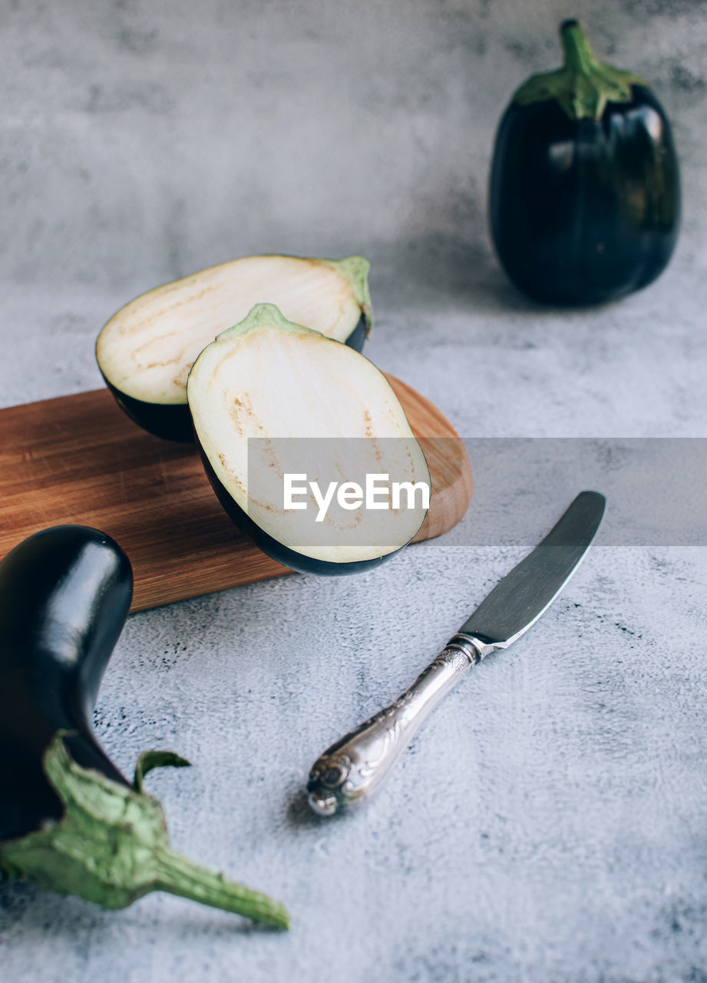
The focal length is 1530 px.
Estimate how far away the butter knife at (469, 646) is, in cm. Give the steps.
Edge pixels: (603, 513), (310, 808)
True size parallel to the image plane ≈ 16.6 cm
Size in the image = sqrt((603 - 310)^2 + (808 - 513)^2) = 416 px
Distance = focal length * true size / size in the image = 1530 * 16.6 / 416 = 61.1 cm
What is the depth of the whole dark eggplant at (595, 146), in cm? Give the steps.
Edge pixels: (574, 19), (572, 307)
True size parallel to the image plane ≈ 15.2 cm
Size in the image = sqrt((574 - 572)^2 + (307 - 19)^2) = 288 px
Distance = focal length * true size / size in the image = 1530 * 15.2 / 288 = 80.8 cm
